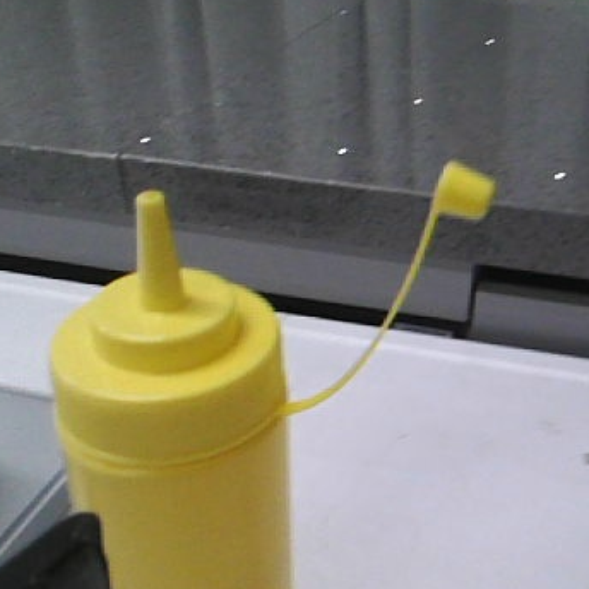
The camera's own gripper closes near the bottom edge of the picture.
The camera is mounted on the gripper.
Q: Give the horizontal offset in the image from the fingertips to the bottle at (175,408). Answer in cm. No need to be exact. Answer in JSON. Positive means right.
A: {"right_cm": -5}
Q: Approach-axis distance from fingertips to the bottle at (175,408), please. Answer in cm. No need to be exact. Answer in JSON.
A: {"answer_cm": 9}
